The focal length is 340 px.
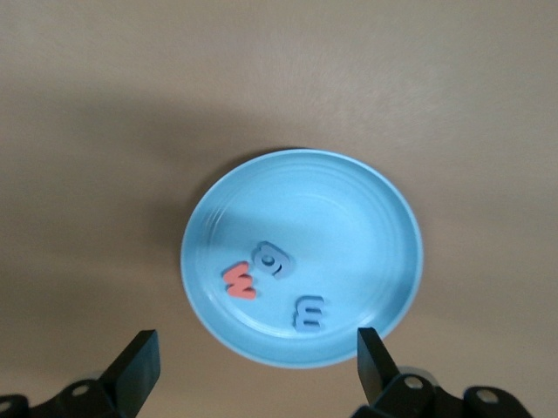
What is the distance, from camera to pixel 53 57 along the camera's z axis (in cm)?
25.1

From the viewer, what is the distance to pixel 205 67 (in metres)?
0.254

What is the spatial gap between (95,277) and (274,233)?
6.63 inches

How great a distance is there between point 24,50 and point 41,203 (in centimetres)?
11.9

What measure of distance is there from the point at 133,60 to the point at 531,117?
0.315 meters

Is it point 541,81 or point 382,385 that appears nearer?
point 382,385

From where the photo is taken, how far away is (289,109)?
264 mm

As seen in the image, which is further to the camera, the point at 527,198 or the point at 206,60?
the point at 527,198

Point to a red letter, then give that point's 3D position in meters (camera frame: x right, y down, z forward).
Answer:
[240, 281], at (-0.035, 0.062, 0.295)

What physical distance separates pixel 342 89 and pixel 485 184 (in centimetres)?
14.6

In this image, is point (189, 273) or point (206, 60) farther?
point (189, 273)

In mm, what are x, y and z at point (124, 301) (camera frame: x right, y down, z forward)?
(-145, 85, 312)

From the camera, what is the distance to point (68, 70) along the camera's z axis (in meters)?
0.254

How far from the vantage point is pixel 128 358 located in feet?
0.401

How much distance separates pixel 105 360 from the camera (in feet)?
1.086

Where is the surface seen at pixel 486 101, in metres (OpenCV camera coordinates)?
(0.162, -0.086, 0.264)

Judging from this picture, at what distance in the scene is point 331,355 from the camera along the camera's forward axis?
30.6cm

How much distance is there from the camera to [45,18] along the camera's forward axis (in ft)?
0.799
